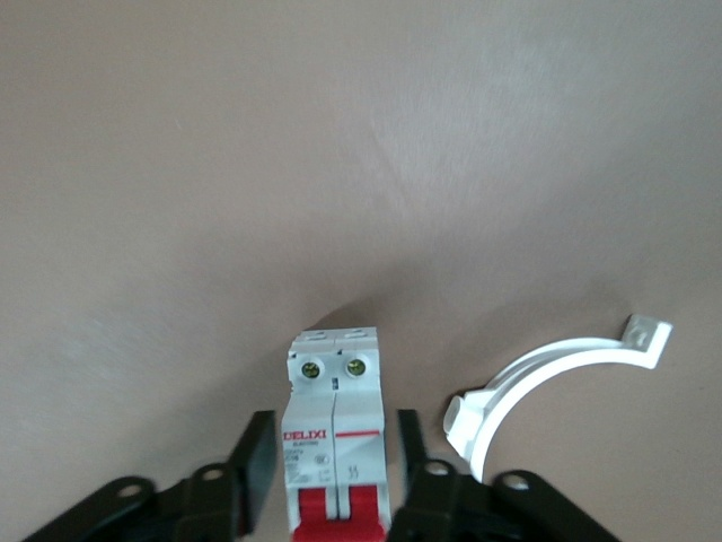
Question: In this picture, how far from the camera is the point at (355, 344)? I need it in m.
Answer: 0.174 m, roughly.

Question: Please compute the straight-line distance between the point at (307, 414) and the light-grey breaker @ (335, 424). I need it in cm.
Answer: Roughly 1.1 cm in a straight line.

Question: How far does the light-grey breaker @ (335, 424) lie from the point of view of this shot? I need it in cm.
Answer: I'd say 14.8 cm.

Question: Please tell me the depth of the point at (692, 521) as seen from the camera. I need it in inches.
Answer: Depth: 8.7 in.

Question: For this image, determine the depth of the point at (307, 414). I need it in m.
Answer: It's roughly 0.151 m from the lens.

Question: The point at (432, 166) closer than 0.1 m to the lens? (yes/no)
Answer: No.

